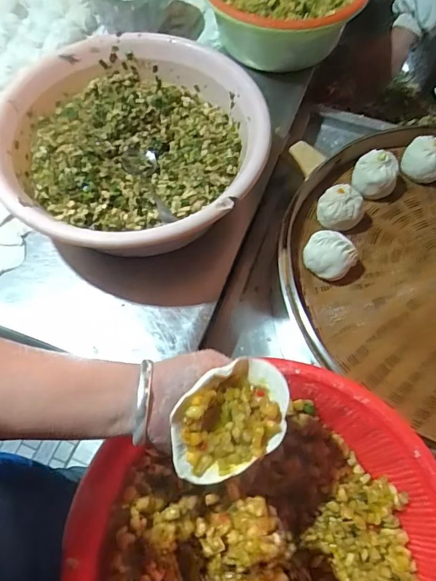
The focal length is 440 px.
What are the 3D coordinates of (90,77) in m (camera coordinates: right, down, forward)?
(-0.185, -0.309, 0.634)

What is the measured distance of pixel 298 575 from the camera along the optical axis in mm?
410

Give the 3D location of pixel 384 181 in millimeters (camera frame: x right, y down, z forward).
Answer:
(238, -155, 626)

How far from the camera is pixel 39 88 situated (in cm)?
60.6

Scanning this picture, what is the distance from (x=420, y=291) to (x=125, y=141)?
0.463 metres

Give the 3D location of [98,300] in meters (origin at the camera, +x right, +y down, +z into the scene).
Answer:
(-0.156, 0.013, 0.576)

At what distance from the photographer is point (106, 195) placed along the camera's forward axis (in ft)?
1.791

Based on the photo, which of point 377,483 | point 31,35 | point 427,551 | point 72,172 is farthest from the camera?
point 31,35

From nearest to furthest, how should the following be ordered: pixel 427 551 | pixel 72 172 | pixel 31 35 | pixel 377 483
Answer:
1. pixel 427 551
2. pixel 377 483
3. pixel 72 172
4. pixel 31 35

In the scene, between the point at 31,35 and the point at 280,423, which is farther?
the point at 31,35

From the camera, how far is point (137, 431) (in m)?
0.313

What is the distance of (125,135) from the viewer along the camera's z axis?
2.095 feet

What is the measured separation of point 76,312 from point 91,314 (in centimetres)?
2.0

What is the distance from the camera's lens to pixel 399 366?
541 millimetres

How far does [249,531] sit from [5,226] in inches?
19.89

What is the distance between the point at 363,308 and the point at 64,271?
405mm

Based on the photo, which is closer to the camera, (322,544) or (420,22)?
(322,544)

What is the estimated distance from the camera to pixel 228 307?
0.657 meters

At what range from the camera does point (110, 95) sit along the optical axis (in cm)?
64.1

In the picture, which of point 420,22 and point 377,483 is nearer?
point 377,483

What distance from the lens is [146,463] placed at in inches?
15.92

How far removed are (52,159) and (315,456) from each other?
1.528ft

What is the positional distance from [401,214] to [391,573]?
0.459 meters
